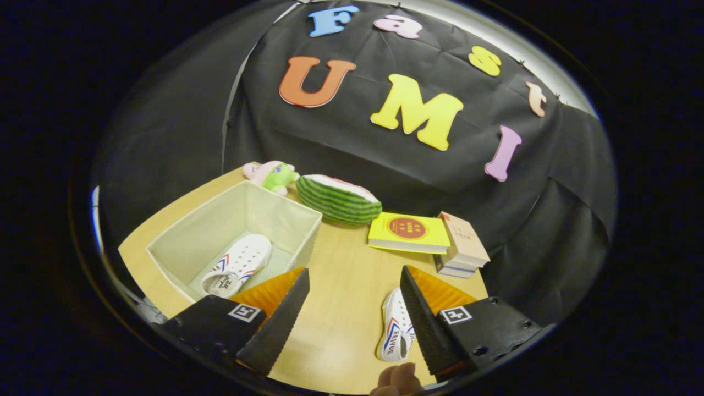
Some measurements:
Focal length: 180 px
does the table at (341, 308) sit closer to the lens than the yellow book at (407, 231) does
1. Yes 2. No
1
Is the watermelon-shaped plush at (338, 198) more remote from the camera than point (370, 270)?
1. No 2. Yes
2
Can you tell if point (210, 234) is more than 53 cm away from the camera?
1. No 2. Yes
1
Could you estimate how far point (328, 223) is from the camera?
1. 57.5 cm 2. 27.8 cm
1
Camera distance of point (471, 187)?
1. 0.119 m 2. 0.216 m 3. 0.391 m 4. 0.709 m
4
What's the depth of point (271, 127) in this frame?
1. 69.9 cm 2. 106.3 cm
1
